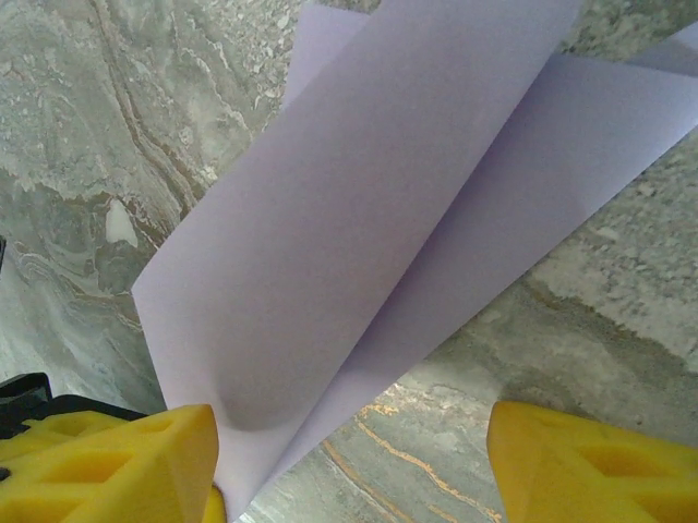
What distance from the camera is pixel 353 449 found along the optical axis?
118 millimetres

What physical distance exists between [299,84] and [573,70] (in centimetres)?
6.3

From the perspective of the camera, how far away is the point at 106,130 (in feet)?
0.52

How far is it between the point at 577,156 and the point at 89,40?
6.64 inches

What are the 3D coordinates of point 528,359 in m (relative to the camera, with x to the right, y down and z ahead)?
(0.037, 0.020, 0.088)

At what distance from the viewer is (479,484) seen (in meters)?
0.10

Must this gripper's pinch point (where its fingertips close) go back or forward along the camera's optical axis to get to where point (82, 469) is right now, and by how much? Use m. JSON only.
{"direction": "back", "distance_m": 0.023}

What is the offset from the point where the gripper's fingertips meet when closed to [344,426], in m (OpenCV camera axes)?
(-0.003, 0.010, 0.025)

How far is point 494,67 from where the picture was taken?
0.242 ft

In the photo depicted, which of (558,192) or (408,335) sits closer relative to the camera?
(558,192)

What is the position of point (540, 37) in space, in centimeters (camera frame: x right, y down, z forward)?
(3.2, -3.8, 7.1)

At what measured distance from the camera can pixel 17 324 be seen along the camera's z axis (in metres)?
0.23

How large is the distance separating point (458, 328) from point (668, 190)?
0.152 feet

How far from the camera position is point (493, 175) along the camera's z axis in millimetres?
82

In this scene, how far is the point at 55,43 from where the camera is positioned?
167 mm

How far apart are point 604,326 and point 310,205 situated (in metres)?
0.06

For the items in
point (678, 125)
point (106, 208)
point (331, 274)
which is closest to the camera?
point (678, 125)

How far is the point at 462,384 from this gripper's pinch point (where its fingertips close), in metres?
0.03

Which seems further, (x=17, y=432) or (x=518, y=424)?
(x=17, y=432)

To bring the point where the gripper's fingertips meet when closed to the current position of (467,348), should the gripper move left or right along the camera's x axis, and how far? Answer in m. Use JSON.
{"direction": "right", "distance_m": 0.025}

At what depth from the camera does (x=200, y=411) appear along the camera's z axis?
8.6 centimetres

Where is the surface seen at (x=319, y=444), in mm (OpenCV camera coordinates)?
(-9, 53, 124)

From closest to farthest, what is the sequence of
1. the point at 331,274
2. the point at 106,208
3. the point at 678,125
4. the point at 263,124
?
the point at 678,125 < the point at 331,274 < the point at 263,124 < the point at 106,208

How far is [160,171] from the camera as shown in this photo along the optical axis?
0.472ft

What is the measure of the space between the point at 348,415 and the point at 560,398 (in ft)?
0.17

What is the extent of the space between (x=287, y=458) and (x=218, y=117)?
10.1cm

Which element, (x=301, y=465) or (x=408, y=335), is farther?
(x=301, y=465)
